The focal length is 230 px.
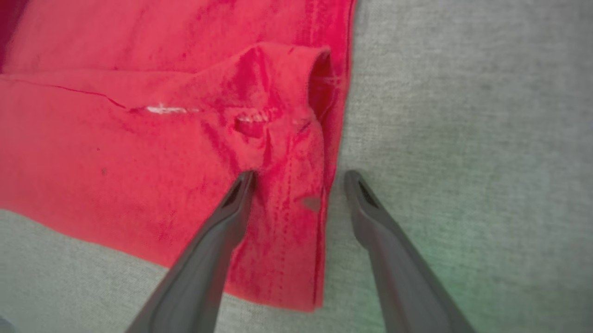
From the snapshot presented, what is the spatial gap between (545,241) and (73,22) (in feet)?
0.859

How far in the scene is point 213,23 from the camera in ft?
0.343

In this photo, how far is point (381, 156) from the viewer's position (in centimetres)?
8.8

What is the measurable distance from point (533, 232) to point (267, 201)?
0.101 metres

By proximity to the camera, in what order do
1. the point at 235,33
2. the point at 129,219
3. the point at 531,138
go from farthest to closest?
the point at 129,219, the point at 235,33, the point at 531,138

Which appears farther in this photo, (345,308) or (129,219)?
(129,219)

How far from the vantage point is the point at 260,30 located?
0.327ft

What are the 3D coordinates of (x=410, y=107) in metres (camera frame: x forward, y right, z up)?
(0.086, 0.044, 0.022)

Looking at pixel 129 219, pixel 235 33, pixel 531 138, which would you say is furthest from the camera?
pixel 129 219

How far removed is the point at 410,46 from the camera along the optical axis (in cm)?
8.6

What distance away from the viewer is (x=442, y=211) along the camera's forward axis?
8.4cm

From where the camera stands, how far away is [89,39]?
12.9 centimetres

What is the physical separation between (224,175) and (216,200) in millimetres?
13

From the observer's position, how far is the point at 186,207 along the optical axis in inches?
4.43

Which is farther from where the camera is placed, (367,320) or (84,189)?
(84,189)

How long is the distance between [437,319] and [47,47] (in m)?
0.246

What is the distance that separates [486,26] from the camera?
80mm

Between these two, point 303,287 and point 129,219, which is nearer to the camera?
point 303,287

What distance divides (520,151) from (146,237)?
173 mm

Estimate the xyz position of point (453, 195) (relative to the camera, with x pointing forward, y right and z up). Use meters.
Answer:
(0.083, 0.059, -0.012)

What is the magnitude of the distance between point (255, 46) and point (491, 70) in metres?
0.090

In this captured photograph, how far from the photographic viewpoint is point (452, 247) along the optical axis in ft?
0.273

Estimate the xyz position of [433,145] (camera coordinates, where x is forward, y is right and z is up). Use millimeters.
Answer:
(84, 52, 7)
